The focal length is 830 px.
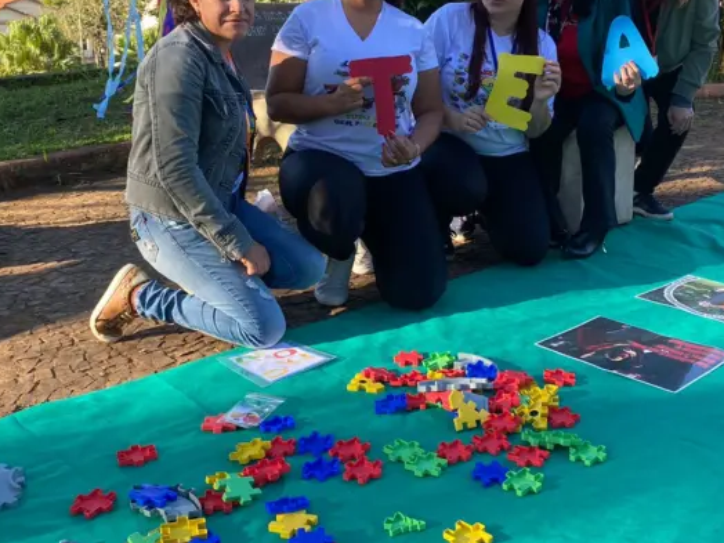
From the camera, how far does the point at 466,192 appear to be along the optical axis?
147 inches

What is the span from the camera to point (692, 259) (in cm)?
412

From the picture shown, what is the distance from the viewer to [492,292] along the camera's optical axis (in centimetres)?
376

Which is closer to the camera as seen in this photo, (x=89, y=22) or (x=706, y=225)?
(x=706, y=225)

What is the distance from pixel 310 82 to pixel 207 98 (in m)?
0.67

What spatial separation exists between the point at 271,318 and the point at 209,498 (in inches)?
38.5

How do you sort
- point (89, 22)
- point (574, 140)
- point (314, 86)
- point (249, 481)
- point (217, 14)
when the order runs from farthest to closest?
point (89, 22), point (574, 140), point (314, 86), point (217, 14), point (249, 481)

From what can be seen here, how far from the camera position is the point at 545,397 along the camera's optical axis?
107 inches

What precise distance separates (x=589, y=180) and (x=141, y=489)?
8.94 feet

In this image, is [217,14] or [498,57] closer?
[217,14]

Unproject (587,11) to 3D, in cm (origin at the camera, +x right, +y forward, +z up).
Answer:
(111, 396, 128)

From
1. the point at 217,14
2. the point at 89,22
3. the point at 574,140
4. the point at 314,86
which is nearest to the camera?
the point at 217,14

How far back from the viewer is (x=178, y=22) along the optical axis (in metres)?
3.09

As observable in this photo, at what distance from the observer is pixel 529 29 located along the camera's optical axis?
378 cm

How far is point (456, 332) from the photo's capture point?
3352 millimetres

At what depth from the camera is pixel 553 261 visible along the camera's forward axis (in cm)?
414

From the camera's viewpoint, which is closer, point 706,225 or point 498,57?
point 498,57

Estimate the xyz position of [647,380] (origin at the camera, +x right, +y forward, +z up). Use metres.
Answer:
(1.01, 2.90, -0.39)

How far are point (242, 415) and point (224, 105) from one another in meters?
1.09

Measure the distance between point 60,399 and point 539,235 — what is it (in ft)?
7.29

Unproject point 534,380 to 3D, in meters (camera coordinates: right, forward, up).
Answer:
(0.60, 2.90, -0.38)

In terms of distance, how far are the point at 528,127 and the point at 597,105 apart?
47 centimetres

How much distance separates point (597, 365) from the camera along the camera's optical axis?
3023mm
